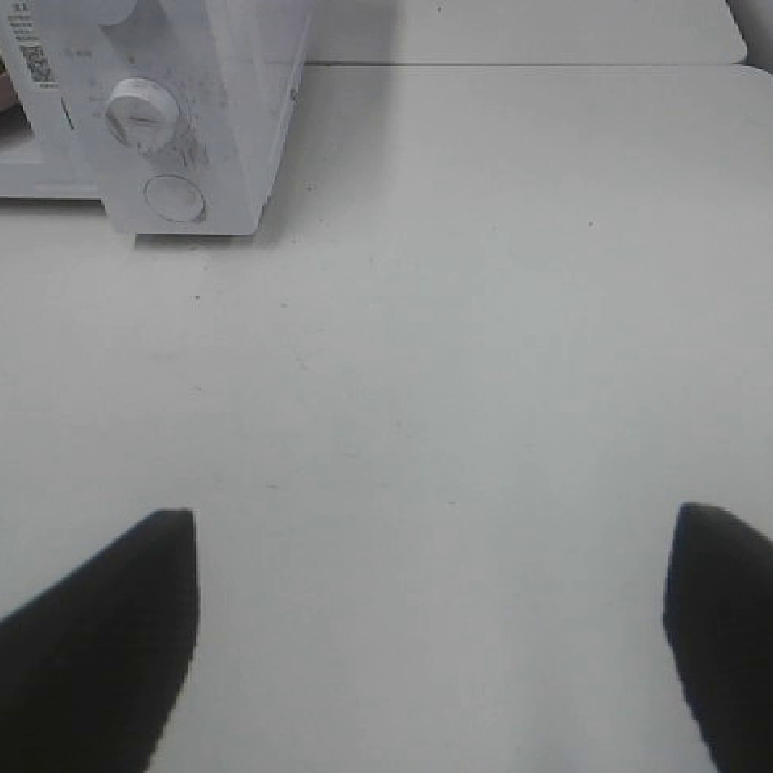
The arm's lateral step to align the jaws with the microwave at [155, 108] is 5.6 in to the left.
